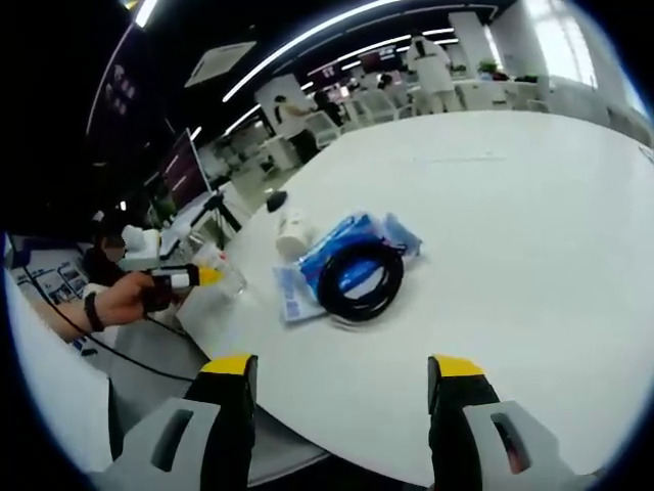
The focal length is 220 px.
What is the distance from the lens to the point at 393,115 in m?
2.222

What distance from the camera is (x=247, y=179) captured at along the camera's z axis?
4.463m

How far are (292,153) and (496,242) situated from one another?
12.779ft

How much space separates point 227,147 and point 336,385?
5.632 metres

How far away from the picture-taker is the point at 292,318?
0.277 meters

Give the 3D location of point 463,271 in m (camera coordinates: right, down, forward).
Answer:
(0.154, 0.020, 0.230)

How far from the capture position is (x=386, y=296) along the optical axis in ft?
0.767

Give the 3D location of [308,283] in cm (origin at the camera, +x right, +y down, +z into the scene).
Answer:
(-4.0, 4.0, 30.1)

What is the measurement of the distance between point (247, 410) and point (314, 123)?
2.992 metres

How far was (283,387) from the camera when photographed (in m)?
0.218

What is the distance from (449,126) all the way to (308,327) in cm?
80.6

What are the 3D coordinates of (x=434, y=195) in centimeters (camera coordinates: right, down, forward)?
(18.0, -10.9, 35.7)

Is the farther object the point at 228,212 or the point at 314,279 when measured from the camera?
the point at 228,212

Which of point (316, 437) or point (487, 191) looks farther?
point (487, 191)

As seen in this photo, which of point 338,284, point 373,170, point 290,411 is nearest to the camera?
point 290,411

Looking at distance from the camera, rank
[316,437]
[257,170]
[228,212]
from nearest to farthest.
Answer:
[316,437] < [228,212] < [257,170]

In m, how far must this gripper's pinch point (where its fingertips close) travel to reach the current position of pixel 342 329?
0.125

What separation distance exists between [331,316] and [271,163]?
4396mm

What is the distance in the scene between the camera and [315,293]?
0.285 m

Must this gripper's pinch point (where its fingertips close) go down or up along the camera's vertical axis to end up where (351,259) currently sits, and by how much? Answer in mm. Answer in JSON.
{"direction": "up", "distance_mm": 50}

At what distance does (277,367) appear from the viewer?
0.794 ft

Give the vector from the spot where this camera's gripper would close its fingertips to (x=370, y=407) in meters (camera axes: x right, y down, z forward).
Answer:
(0.021, 0.090, 0.040)

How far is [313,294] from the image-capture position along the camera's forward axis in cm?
28.9

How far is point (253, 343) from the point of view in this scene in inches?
11.35

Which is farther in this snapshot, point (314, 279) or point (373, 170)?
point (373, 170)

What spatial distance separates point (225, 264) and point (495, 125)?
2.951 ft

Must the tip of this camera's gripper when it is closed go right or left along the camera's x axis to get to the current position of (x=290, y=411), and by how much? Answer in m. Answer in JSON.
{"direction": "left", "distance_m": 0.062}
